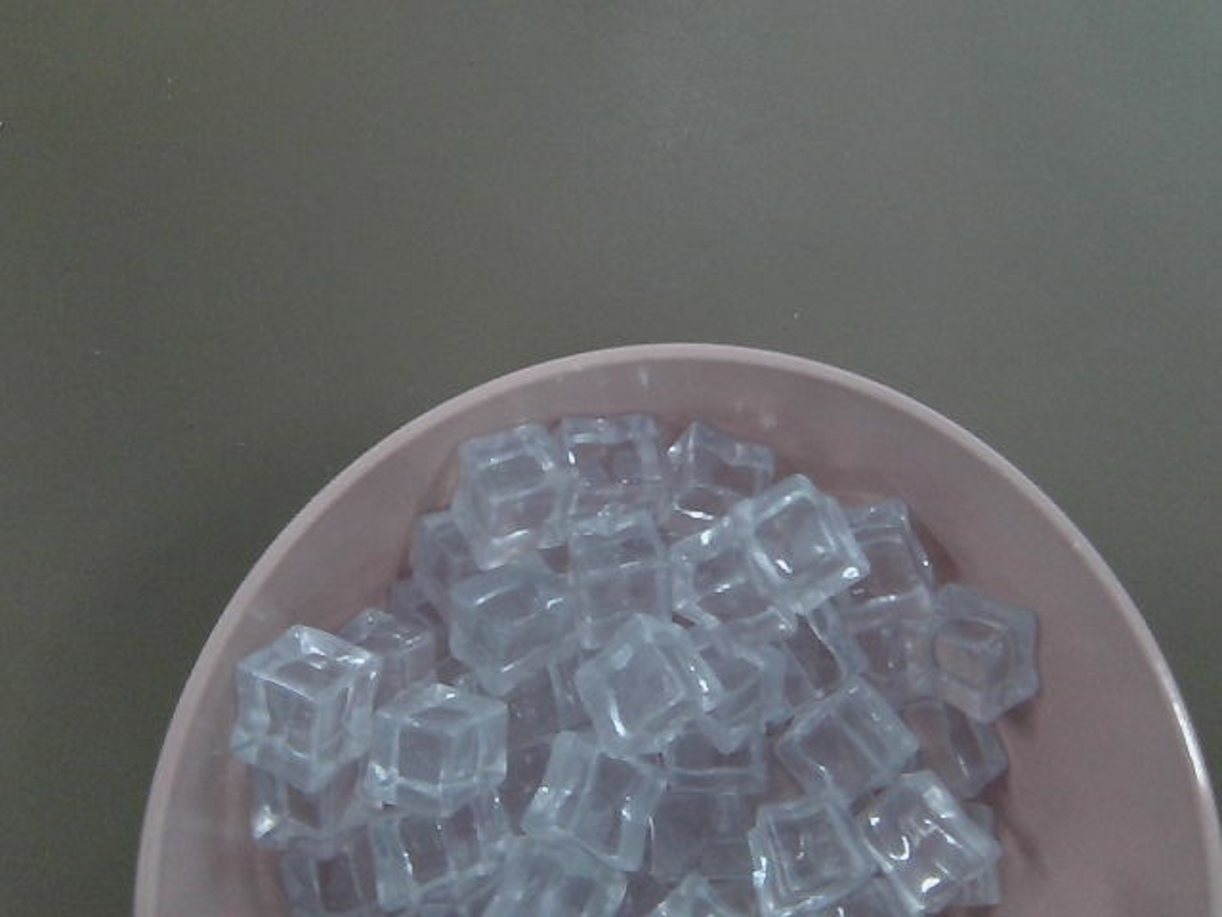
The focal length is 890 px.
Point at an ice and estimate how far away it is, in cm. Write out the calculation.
Position in the image: (308, 686)
Opposite edges: (293, 786), (311, 628)
Size in the image = sqrt((311 - 293)^2 + (786 - 628)^2) = 159 px
Actual size: about 3.4 cm
Distance from the camera = focal length * actual size / size in the image = 890 * 3.4 / 159 = 19.0 cm
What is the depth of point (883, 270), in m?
0.304
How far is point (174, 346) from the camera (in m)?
0.280
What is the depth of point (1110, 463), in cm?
29.2
